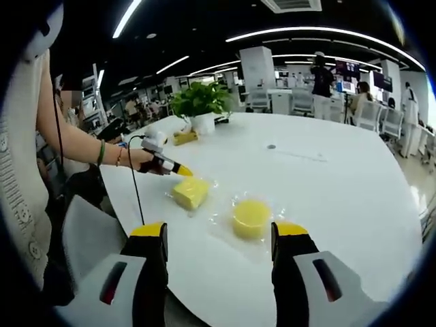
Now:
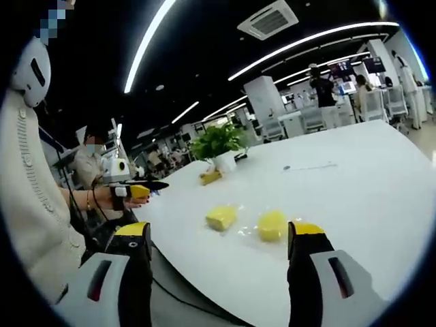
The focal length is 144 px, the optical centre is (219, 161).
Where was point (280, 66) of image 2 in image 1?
[283, 43]
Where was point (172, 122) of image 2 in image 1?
[157, 73]
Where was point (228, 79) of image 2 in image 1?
[226, 40]
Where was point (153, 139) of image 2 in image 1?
[134, 88]
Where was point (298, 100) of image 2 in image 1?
[292, 79]
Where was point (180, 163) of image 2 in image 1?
[157, 115]
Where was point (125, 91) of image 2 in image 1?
[114, 36]
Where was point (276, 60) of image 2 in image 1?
[282, 36]
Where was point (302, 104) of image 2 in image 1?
[294, 84]
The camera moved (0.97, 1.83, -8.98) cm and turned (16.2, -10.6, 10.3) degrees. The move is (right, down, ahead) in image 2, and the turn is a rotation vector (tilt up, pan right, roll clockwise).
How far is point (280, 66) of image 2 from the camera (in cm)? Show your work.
In image 1: (283, 43)
Lens distortion: too large to triangulate
Depth by eye ≈ 447.0 cm
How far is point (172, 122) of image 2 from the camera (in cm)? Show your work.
In image 1: (157, 73)
Lens distortion: too large to triangulate
Depth by eye ≈ 556.9 cm
